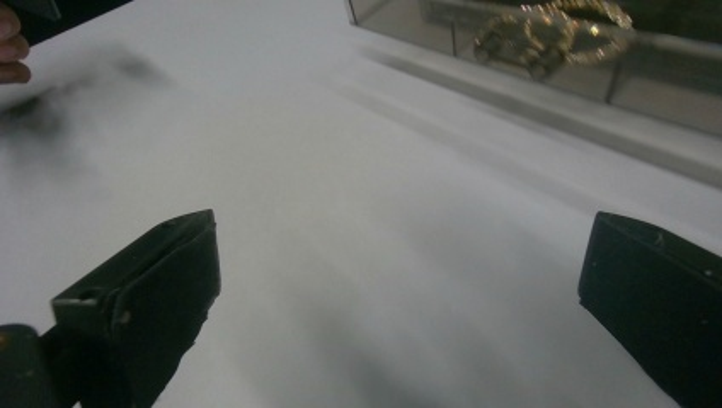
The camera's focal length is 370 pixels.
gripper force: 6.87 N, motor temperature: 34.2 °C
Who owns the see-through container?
I can't tell from the photo who owns it.
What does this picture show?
It shows my two dark gripper fingers over a plain white surface, with a clear box holding something shiny and gold-coloured at the upper right.
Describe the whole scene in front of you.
A pale, mostly empty surface with soft shadows fills most of the view, and my two dark gripper fingers reach in from the lower left and right. At the upper right is a see-through container with glittery gold-coloured loops in it. Part of someone's hand shows at the upper left edge, next to something dark.
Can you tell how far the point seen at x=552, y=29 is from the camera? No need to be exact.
Looking through the camera, the point seen at x=552, y=29 is about 14 cm away.
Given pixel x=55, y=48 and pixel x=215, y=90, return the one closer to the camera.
Out of pixel x=55, y=48 and pixel x=215, y=90, closest to the camera is pixel x=215, y=90.
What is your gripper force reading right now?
My gripper force reading is 6.87 N.
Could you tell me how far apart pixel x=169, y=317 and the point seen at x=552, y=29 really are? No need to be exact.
A string stretched from pixel x=169, y=317 to the point seen at x=552, y=29 would measure 15 cm.
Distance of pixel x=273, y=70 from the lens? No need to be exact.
Measured from the camera, pixel x=273, y=70 is 28 cm away.
